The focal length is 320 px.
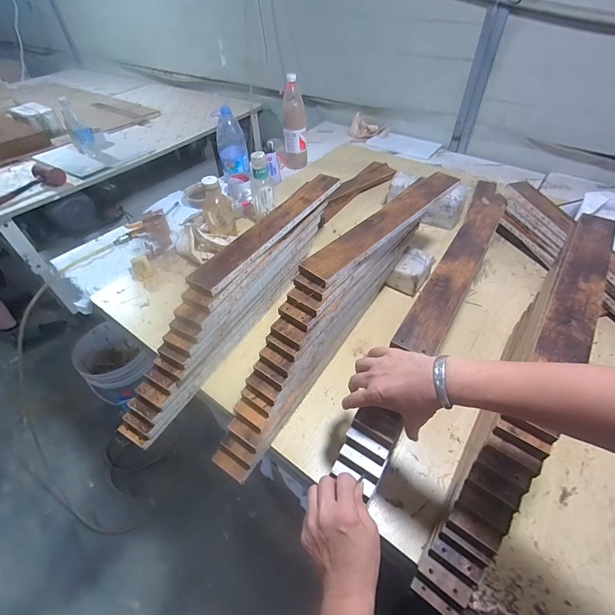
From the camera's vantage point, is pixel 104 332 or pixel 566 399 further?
pixel 104 332

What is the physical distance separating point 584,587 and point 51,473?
1.751 m

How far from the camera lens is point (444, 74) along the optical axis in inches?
52.74

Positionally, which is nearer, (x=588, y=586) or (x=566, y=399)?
(x=566, y=399)

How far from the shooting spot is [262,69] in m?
1.684

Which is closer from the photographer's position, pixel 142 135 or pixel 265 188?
pixel 265 188

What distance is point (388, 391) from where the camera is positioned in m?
0.396

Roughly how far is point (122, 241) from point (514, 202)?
1.156 metres

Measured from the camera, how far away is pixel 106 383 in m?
1.378

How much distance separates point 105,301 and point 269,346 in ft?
1.693

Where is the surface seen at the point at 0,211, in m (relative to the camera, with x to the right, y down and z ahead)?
(-1.034, -0.322, 1.090)

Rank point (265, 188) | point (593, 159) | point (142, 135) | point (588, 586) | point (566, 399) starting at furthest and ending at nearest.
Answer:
point (142, 135) → point (593, 159) → point (265, 188) → point (588, 586) → point (566, 399)

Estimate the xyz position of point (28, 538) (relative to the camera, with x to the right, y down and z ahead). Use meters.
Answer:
(-1.095, 0.908, 1.270)

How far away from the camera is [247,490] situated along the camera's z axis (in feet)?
4.191

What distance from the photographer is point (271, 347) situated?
0.523 meters

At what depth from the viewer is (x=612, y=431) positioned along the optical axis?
26.4 cm

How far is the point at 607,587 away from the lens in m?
0.426

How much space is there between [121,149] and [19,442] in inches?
56.05

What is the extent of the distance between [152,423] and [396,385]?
0.409 m

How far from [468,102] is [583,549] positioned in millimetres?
1478

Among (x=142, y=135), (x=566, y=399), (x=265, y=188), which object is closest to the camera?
(x=566, y=399)

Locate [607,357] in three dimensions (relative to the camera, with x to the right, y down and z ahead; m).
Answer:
(0.635, 0.105, 0.686)

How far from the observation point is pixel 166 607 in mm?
1102
